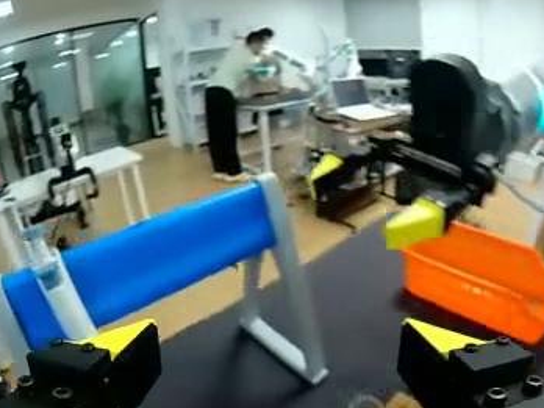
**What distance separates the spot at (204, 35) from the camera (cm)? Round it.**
Roughly 427cm from the viewpoint.

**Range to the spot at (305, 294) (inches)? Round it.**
It's 14in away.

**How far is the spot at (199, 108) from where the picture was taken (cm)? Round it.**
It's about 446cm away.

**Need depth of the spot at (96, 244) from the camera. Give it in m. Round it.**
0.24m, roughly.

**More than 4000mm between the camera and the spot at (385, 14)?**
Yes

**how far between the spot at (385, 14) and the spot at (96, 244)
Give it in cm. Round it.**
632cm or so.

